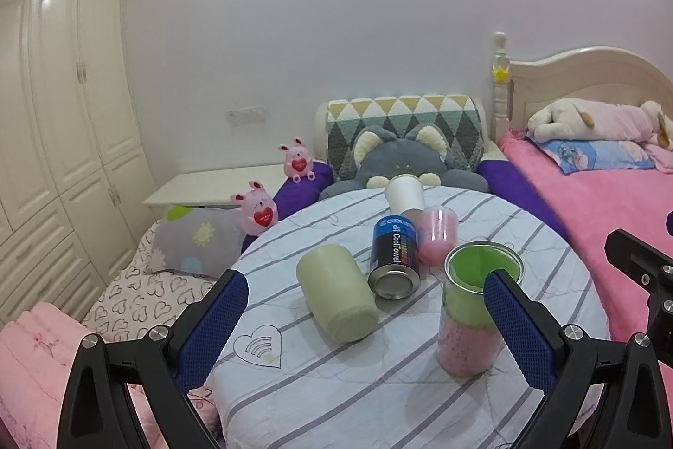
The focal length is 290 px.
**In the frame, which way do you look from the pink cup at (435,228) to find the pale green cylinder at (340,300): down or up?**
down

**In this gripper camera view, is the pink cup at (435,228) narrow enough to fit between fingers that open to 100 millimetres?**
yes

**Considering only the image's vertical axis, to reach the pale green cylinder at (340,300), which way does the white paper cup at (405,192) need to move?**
down

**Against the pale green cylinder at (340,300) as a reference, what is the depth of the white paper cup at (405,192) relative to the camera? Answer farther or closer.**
farther

